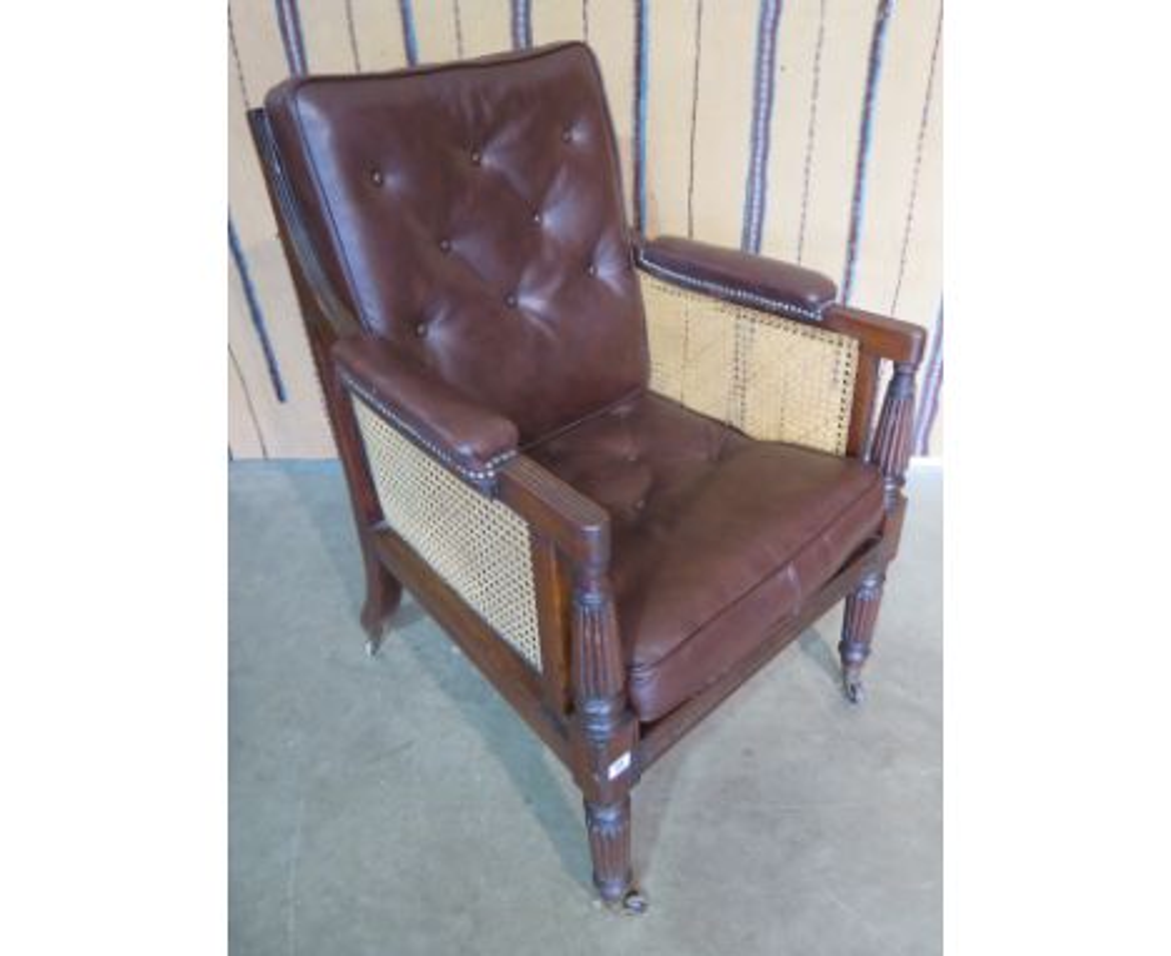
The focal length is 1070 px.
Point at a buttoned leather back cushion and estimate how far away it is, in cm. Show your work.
Pixel: (476, 223)
Edges: (351, 78), (626, 394)
Size in the image = sqrt((626 - 351)**2 + (394 - 78)**2) = 419 px
True size ~ 67.1 cm
Depth = focal length * true size / size in the image = 1070 * 67.1 / 419 = 171.4 cm
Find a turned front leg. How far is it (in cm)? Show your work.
Pixel: (604, 739)
Edges: (589, 566), (616, 907)
Size in the image = sqrt((616 - 589)**2 + (907 - 566)**2) = 342 px
True size ~ 44.3 cm
Depth = focal length * true size / size in the image = 1070 * 44.3 / 342 = 138.6 cm
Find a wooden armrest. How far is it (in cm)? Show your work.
Pixel: (776, 291)
Edges: (634, 241), (922, 346)
Size in the image = sqrt((922 - 634)**2 + (346 - 241)**2) = 307 px
True size ~ 49.5 cm
Depth = focal length * true size / size in the image = 1070 * 49.5 / 307 = 172.5 cm
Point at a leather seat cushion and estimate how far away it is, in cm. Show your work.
Pixel: (709, 534)
Edges: (544, 441), (809, 594)
Size in the image = sqrt((809 - 544)**2 + (594 - 441)**2) = 306 px
True size ~ 44.2 cm
Depth = focal length * true size / size in the image = 1070 * 44.2 / 306 = 154.6 cm
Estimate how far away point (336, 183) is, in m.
1.542
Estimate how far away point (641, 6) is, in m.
2.020
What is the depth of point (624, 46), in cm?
206.6
